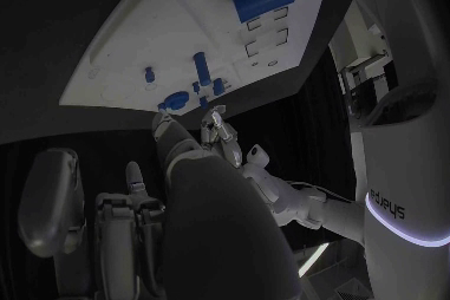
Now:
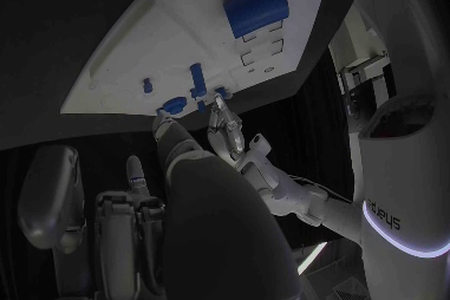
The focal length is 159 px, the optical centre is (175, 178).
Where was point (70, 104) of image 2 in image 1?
[69, 94]
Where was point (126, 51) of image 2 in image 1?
[129, 34]
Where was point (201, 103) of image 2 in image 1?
[203, 99]
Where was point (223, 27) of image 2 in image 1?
[228, 14]
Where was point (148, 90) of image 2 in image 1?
[150, 79]
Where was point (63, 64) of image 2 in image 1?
[62, 49]
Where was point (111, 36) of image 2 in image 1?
[113, 18]
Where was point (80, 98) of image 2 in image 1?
[80, 88]
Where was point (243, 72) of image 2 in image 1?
[247, 66]
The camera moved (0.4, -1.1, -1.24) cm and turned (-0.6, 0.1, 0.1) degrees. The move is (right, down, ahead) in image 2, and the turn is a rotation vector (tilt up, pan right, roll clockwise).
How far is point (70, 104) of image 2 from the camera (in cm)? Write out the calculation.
Same point in image 1: (69, 94)
Lens distortion: too large to triangulate
Depth by eye ≈ 22.0 cm
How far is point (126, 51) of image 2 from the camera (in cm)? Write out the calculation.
Same point in image 1: (129, 34)
Lens distortion: too large to triangulate
Depth by eye ≈ 14.5 cm
